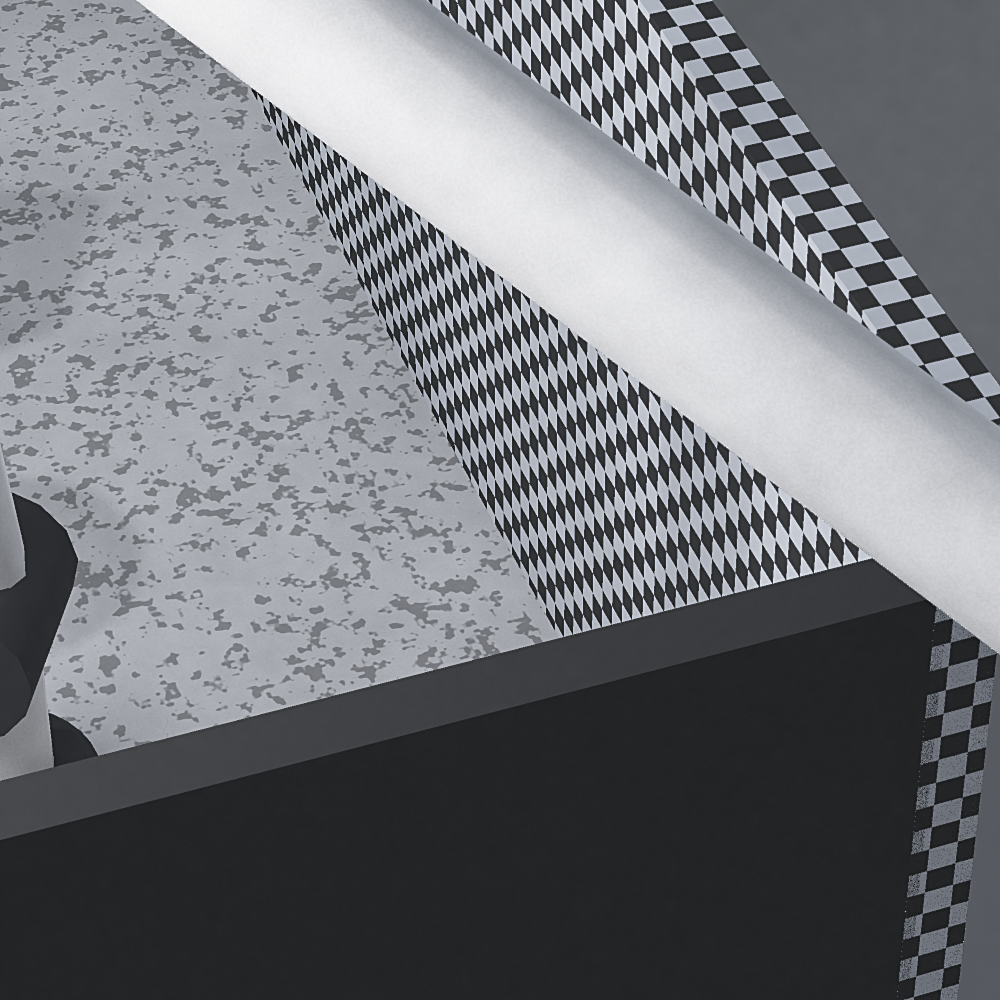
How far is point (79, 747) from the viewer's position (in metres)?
1.27

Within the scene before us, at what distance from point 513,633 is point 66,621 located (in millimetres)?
161

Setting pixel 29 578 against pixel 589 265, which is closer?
pixel 589 265

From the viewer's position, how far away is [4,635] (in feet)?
3.86

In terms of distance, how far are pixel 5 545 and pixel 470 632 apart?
23.4 centimetres

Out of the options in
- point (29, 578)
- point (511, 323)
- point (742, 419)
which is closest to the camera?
point (742, 419)

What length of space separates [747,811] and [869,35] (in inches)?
74.69

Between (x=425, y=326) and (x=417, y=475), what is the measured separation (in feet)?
0.19

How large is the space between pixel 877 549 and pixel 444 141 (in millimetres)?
143

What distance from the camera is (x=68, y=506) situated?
1.41m

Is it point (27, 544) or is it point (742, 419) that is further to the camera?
point (27, 544)

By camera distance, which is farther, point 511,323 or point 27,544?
point 511,323

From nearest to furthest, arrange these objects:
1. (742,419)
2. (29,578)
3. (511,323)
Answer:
1. (742,419)
2. (29,578)
3. (511,323)

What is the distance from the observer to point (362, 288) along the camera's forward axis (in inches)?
59.59

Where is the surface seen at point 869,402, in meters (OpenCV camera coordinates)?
(0.087, -0.023, 0.890)

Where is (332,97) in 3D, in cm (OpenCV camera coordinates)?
(-4.1, -9.8, 92.1)

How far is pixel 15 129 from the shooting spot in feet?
5.24

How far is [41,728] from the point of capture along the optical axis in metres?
1.23

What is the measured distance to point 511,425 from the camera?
135.3cm

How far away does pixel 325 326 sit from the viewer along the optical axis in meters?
1.50

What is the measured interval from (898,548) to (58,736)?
0.46m

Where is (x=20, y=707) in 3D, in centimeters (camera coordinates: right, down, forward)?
(-15.1, 6.5, 119.0)

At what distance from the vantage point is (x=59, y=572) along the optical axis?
121.3cm
